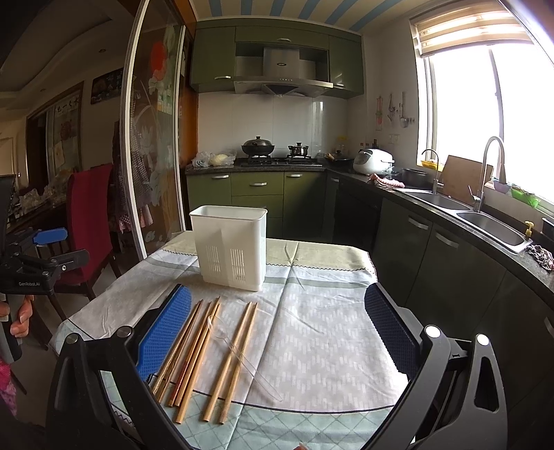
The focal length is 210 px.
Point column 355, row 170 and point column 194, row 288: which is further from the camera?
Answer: point column 355, row 170
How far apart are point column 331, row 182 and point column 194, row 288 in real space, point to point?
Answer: 1.60 m
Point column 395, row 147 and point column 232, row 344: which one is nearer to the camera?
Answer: point column 232, row 344
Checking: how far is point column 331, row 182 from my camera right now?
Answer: 1.78 m
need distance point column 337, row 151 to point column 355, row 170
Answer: 0.70 m
